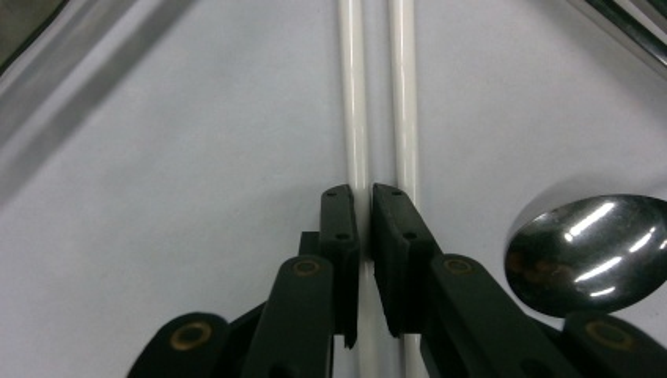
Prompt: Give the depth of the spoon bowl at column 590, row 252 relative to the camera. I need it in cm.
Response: 11.0

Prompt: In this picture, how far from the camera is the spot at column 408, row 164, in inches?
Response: 4.3

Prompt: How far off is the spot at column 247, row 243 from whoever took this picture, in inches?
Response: 4.3

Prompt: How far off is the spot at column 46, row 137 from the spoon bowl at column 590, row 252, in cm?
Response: 17.7

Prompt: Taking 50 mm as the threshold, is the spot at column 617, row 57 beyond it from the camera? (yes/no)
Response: Yes

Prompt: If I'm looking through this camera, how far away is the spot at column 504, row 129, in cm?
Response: 11.0

